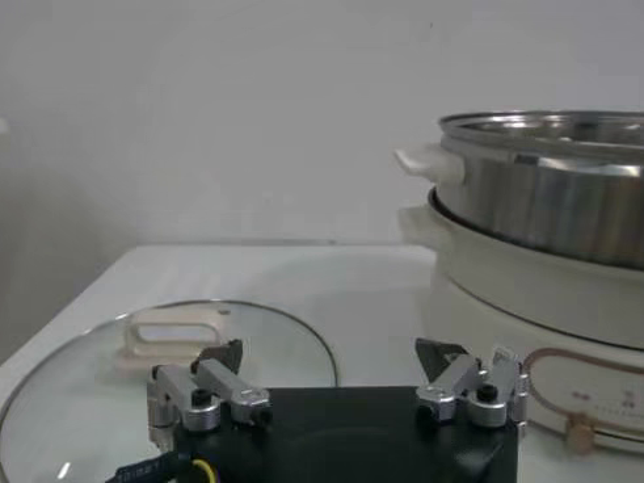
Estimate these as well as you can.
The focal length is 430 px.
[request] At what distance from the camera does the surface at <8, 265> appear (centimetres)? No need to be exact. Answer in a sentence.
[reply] From where the picture was taken, the surface at <8, 265> is about 72 centimetres away.
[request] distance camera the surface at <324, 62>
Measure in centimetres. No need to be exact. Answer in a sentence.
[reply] Measured from the camera, the surface at <324, 62> is 62 centimetres away.
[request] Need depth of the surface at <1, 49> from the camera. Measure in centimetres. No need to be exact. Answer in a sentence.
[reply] Measured from the camera, the surface at <1, 49> is 61 centimetres away.
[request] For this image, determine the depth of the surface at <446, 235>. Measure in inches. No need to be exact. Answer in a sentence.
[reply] From where the picture was taken, the surface at <446, 235> is about 14 inches away.
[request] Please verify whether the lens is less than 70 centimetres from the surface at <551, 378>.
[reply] yes
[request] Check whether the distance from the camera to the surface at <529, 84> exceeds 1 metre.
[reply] no
